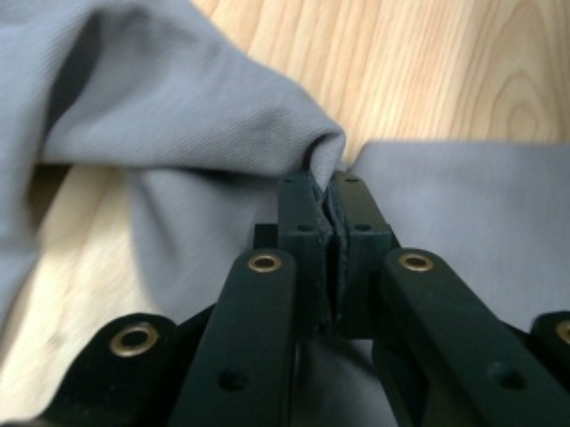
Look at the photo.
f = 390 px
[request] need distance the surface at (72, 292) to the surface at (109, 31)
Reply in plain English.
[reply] Somewhere around 2.8 in.
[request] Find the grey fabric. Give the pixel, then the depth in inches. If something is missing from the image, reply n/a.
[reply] (182, 98), 4.3 in
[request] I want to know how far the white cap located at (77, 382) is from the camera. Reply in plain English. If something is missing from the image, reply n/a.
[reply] n/a
